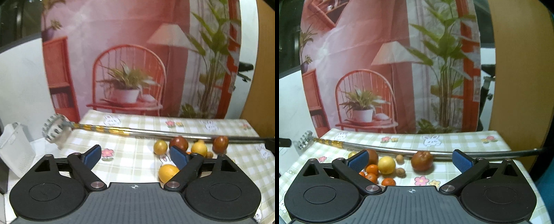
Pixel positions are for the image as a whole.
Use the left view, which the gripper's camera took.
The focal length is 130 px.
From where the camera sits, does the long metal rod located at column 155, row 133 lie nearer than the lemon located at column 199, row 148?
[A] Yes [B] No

B

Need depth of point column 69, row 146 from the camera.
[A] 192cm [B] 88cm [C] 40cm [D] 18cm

C

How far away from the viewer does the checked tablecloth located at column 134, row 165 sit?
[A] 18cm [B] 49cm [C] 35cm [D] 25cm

C

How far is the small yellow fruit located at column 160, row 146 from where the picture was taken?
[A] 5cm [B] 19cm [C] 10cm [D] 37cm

D

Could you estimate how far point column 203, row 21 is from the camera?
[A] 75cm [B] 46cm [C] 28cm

B

